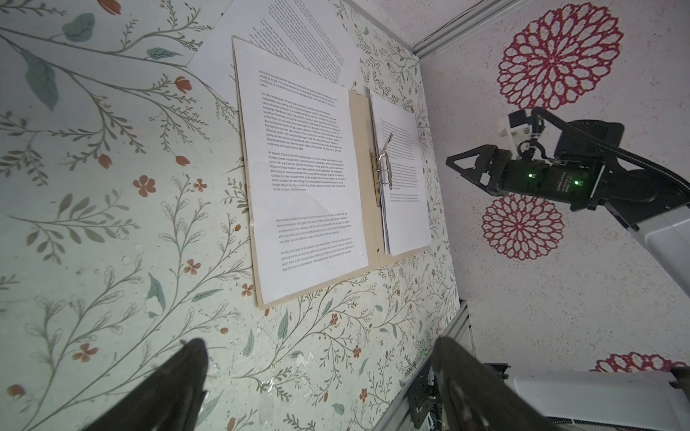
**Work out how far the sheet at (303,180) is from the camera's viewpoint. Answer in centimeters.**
33.8 cm

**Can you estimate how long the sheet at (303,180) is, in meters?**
0.302 m

